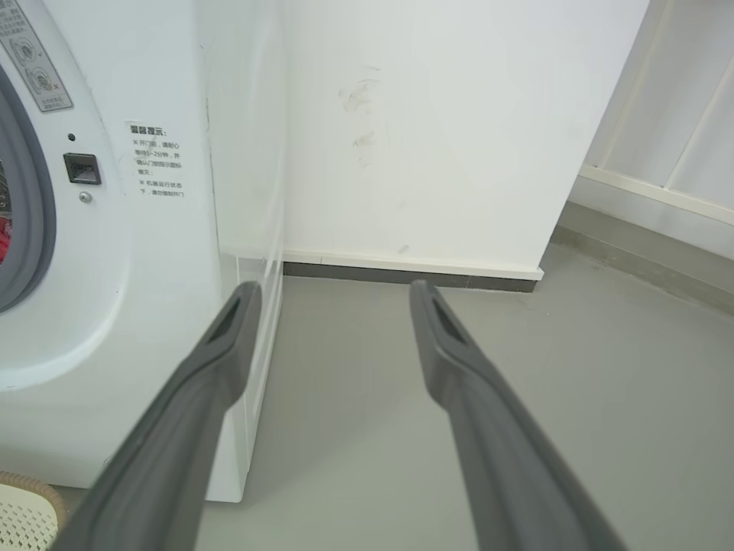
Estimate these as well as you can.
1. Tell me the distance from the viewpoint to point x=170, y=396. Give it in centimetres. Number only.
7.2
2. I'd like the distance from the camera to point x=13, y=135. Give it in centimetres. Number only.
23.6
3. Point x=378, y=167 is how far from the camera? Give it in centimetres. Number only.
87.3
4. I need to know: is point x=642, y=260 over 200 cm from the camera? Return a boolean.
false
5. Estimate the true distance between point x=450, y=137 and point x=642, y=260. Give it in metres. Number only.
0.867
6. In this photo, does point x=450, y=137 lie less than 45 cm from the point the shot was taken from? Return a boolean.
false
